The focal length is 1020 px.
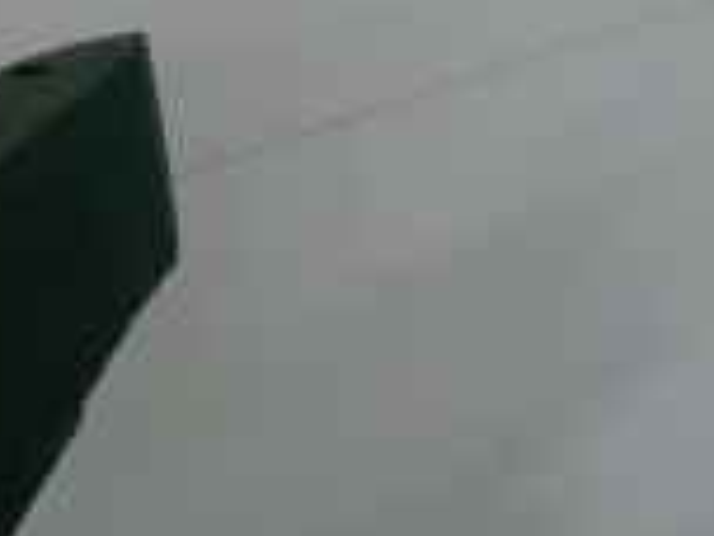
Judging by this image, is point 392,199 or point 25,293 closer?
point 25,293

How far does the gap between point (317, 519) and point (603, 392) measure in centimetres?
5.5

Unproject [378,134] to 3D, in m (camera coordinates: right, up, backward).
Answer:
(0.005, 0.027, -0.203)

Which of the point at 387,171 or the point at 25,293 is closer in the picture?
the point at 25,293

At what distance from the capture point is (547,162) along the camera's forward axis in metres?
0.20

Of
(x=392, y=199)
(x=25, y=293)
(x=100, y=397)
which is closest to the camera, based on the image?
(x=25, y=293)

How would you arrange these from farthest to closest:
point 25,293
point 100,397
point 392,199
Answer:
point 392,199
point 100,397
point 25,293

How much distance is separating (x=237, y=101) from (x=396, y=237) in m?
0.04

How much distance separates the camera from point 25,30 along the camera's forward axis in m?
0.21

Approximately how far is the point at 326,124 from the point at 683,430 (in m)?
0.09

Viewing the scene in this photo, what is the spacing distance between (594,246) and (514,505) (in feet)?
0.17

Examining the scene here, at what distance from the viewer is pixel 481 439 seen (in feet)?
0.59

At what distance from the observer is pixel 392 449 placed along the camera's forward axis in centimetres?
17.8

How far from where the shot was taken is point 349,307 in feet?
0.62

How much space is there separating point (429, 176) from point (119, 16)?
69 mm

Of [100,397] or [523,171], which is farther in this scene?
[523,171]

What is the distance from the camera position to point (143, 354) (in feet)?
0.60

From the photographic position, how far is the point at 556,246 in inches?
7.71

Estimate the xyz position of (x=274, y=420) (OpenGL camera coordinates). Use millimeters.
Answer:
(-13, -25, -179)

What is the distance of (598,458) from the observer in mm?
179

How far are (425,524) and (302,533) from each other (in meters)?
0.02

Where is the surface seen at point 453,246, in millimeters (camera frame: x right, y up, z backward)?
(19, 4, -194)

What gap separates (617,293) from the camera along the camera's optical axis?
0.19m
